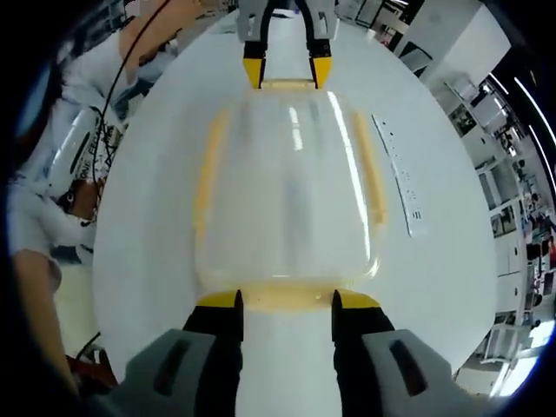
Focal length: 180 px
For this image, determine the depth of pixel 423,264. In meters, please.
Around 0.266 meters.

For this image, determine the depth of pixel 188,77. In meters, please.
Around 0.318 meters.

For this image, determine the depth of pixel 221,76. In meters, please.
Around 0.330 meters.

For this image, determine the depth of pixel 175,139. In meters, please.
Around 0.257 meters.

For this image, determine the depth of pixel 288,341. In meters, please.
Around 0.195 meters.

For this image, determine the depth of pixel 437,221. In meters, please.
Around 0.306 meters.

